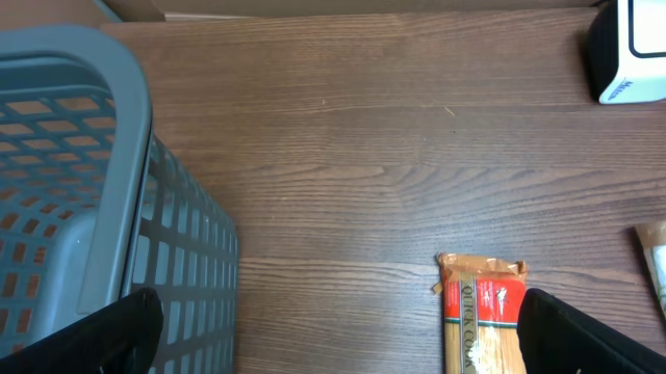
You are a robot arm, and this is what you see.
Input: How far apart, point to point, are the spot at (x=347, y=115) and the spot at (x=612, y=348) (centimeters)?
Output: 43.1cm
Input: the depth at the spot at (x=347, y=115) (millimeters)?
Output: 470mm
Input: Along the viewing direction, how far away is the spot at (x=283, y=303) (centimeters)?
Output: 40.1cm
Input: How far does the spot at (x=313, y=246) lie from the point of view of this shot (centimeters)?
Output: 41.9cm
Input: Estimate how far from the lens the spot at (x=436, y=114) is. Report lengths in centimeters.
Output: 45.7cm
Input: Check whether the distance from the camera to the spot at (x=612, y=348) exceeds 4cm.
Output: yep
